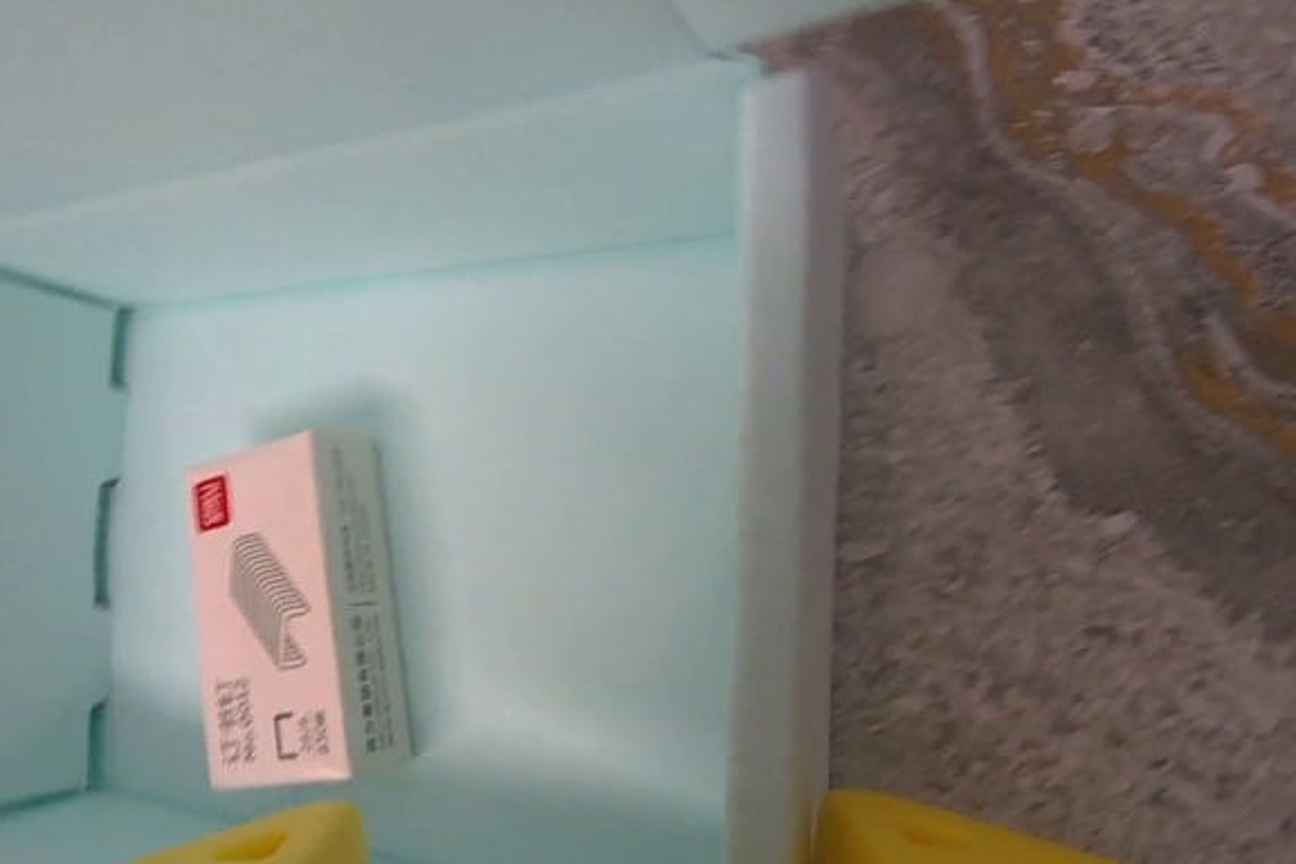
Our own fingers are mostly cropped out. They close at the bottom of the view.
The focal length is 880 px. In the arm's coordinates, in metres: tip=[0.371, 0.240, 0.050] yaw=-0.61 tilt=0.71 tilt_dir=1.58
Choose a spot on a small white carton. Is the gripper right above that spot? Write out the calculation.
Small white carton: pixel (299, 607)
Spot straight below the gripper: (695, 781)
Offset right in the picture ~ -0.058 m
Offset up in the picture ~ 0.025 m
Picture right, in the arm's axes = (cos(yaw), sin(yaw)) = (cos(-0.61), sin(-0.61)) = (0.820, -0.573)
Picture up, in the arm's axes = (-sin(yaw), cos(yaw)) = (0.573, 0.820)
Move = offset right * picture right + offset up * picture up = -0.058 * (0.820, -0.573) + 0.025 * (0.573, 0.820) = (-0.033, 0.054) m
Target = tip + move = (0.371, 0.240) + (-0.033, 0.054) = (0.338, 0.294) m
Length of the move = sqrt((-0.033)**2 + 0.054**2) = 0.063 m
Lined up (within 0.02 m)? 0.063 >= 0.02, so no
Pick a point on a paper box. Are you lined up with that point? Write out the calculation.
Paper box: pixel (535, 371)
Spot straight below the gripper: (695, 781)
Offset right in the picture ~ -0.023 m
Offset up in the picture ~ 0.062 m
Picture right, in the arm's axes = (cos(yaw), sin(yaw)) = (cos(-0.61), sin(-0.61)) = (0.820, -0.573)
Picture up, in the arm's axes = (-sin(yaw), cos(yaw)) = (0.573, 0.820)
Move = offset right * picture right + offset up * picture up = -0.023 * (0.820, -0.573) + 0.062 * (0.573, 0.820) = (0.017, 0.064) m
Target = tip + move = (0.371, 0.240) + (0.017, 0.064) = (0.388, 0.304) m
Length of the move = sqrt(0.017**2 + 0.064**2) = 0.066 m
Lined up (within 0.02 m)? 0.066 >= 0.02, so no
